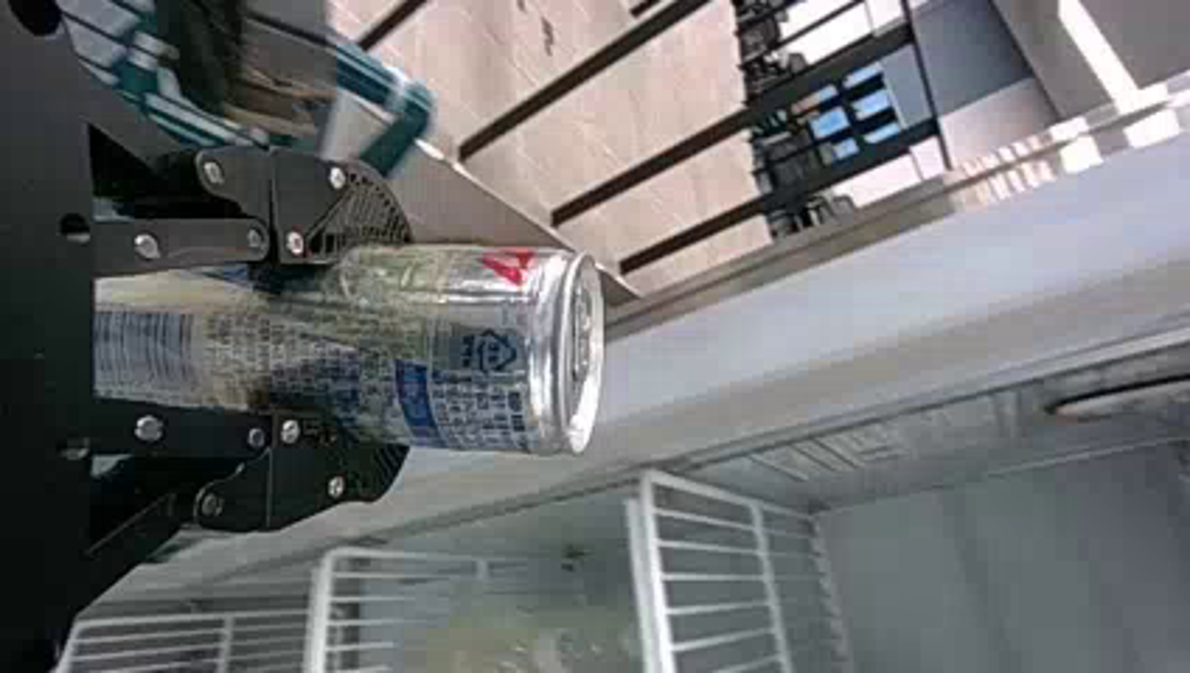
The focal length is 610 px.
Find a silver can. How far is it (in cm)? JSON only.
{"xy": [436, 340], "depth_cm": 13.2}
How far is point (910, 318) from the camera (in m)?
0.222
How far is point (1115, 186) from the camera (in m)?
0.195
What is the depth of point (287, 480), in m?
0.127
